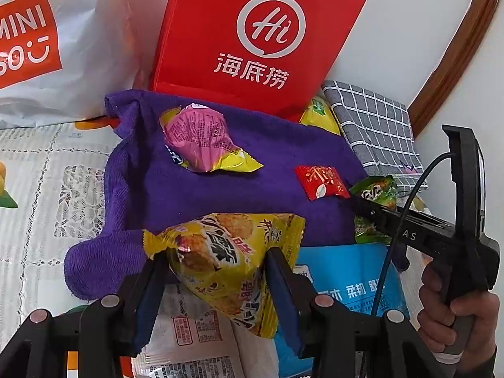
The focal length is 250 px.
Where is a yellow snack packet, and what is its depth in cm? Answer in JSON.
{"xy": [228, 256], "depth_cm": 9.7}
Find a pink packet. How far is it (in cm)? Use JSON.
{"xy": [202, 141], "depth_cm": 22.7}
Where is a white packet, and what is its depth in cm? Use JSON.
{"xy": [195, 363], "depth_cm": 12.7}
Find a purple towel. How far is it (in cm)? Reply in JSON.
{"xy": [179, 192], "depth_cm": 23.5}
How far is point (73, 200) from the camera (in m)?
0.19
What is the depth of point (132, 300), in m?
0.07
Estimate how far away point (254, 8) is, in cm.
21.5
